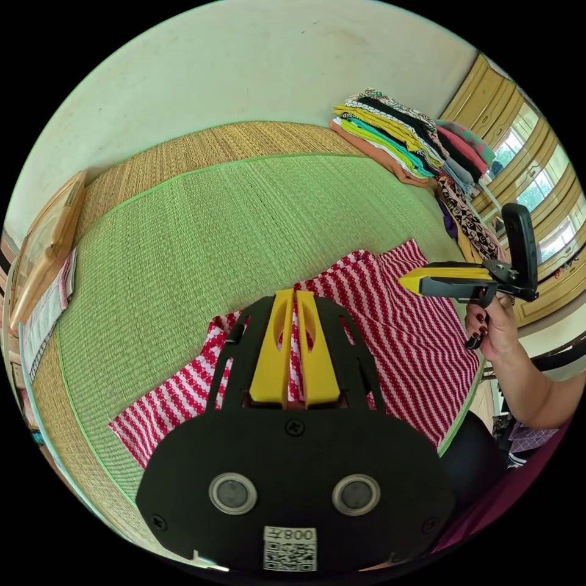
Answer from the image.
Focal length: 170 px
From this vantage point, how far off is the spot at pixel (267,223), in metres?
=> Around 0.309 m
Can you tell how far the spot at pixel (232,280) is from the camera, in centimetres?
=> Around 25.6 cm
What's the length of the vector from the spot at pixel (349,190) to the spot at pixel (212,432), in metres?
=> Around 0.542 m
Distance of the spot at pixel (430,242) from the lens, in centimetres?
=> Around 44.1 cm
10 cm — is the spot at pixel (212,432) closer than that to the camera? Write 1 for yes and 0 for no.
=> 1
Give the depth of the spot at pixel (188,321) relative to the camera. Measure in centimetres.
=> Around 22.1 cm
